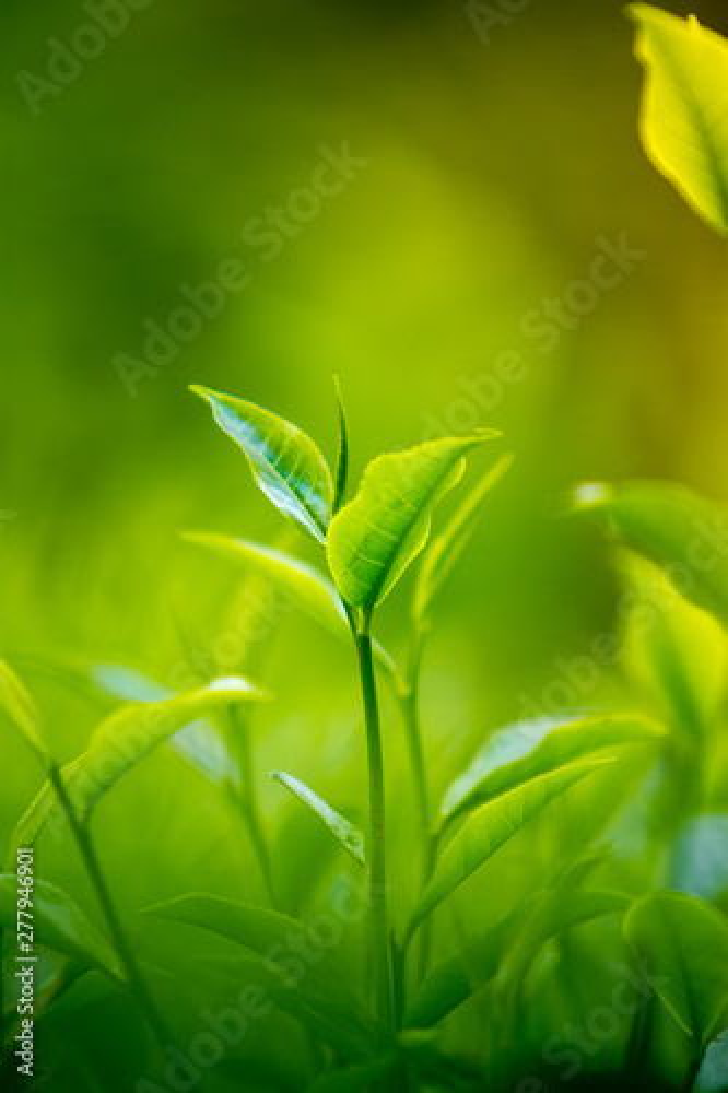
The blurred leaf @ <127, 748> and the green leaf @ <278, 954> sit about 5.0 cm from each other.
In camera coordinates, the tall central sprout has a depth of 27.9 cm.
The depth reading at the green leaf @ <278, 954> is 29.4 cm.
